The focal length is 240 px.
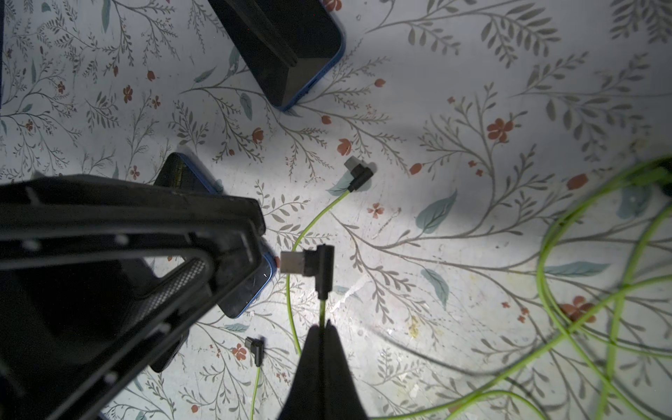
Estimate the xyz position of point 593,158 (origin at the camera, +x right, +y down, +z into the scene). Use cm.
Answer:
(14.6, -2.4, 12.8)

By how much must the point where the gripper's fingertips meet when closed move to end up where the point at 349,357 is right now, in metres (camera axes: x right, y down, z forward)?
(0.017, 0.056, 0.082)

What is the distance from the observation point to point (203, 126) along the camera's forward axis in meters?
0.22

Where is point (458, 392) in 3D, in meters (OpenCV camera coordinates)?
(0.088, 0.115, 0.156)

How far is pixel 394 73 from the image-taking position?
16.0cm

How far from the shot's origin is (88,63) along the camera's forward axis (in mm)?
271

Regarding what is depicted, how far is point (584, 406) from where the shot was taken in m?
0.13

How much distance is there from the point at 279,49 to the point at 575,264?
0.767 ft

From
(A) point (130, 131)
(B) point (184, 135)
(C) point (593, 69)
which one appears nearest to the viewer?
(C) point (593, 69)

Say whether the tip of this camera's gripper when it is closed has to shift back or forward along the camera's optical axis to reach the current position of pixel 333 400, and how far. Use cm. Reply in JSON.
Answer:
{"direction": "back", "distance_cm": 3.6}

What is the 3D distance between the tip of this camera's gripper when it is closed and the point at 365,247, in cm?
8.5

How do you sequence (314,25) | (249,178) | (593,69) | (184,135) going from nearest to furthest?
(593,69) → (314,25) → (249,178) → (184,135)

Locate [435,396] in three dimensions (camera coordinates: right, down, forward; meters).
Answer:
(0.075, 0.121, 0.160)

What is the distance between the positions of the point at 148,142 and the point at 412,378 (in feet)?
1.02

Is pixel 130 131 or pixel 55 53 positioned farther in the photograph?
pixel 55 53

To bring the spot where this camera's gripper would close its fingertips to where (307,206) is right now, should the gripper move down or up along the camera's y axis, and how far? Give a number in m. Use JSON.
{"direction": "up", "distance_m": 0.051}

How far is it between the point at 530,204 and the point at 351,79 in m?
0.14

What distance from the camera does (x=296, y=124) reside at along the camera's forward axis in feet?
0.61

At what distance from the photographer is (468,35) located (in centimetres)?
14.4

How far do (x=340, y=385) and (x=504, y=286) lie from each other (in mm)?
134

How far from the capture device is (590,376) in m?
0.13

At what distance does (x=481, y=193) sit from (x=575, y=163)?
47 mm

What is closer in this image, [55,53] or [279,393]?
[279,393]

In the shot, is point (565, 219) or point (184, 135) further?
point (184, 135)

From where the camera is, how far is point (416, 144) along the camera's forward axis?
0.16 metres

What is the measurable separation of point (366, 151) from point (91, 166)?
324 millimetres

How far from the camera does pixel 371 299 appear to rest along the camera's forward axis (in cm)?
17.2
